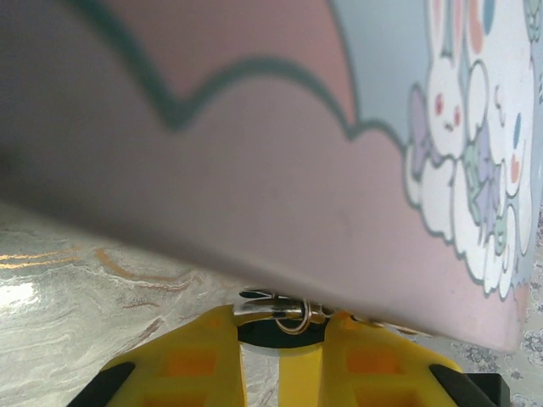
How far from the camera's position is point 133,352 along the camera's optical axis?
67mm

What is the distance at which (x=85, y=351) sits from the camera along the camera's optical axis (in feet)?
0.405

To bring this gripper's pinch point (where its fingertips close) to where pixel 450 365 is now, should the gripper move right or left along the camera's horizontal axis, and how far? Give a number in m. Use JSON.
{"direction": "right", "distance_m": 0.032}

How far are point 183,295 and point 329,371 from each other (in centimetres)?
11.2

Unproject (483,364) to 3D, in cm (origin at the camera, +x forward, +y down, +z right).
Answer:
(51.9, 25.3, 32.7)

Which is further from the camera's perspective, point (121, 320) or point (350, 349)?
point (121, 320)

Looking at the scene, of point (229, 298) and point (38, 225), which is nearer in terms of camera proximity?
point (38, 225)

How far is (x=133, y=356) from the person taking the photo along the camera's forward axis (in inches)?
2.59

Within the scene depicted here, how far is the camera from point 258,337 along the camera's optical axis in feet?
0.270

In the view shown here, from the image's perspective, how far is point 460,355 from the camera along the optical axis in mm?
538

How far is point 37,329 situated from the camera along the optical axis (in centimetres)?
10.7

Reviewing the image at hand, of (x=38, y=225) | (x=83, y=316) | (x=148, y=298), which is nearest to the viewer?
(x=38, y=225)

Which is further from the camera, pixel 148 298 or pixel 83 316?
pixel 148 298

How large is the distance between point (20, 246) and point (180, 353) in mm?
64

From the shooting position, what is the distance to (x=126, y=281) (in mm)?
129

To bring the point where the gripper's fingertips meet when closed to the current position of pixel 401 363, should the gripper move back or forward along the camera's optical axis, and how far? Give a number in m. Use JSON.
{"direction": "back", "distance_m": 0.030}

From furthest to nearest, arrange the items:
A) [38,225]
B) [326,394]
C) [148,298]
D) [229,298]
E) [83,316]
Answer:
[229,298], [148,298], [83,316], [38,225], [326,394]

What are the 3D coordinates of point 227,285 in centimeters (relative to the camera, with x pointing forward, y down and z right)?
(18.4, 4.5, -2.6)

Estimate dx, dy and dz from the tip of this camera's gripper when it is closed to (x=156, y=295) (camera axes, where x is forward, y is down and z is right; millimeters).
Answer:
(51, 5, -53)

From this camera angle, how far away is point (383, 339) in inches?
2.81

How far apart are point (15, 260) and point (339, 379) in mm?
96

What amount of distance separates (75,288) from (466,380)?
0.116m

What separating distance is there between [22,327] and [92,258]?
0.092ft

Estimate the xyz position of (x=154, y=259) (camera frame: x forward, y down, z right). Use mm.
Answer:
(138, 23, -50)

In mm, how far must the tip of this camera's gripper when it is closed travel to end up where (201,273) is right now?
80

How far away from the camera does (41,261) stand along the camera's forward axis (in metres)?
0.102

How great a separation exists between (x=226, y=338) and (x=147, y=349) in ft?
0.054
